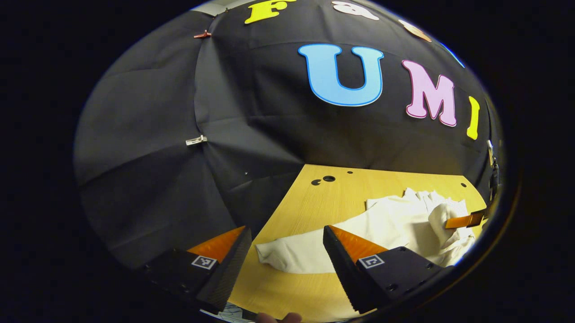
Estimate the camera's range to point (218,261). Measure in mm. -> In camera coordinates, point (218,261) has a depth of 68 mm.
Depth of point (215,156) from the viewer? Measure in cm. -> The z-distance from the camera to point (215,156) is 56.8 cm.
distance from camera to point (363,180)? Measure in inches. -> Point (363,180) sits 22.0 in from the camera.
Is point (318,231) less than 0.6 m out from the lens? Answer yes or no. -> Yes
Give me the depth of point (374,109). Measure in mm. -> Relative to the camera, point (374,109) sits at a depth of 457 mm.
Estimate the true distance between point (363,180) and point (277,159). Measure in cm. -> The Euclidean distance from point (363,180) to point (277,159) measures 40.7 cm.
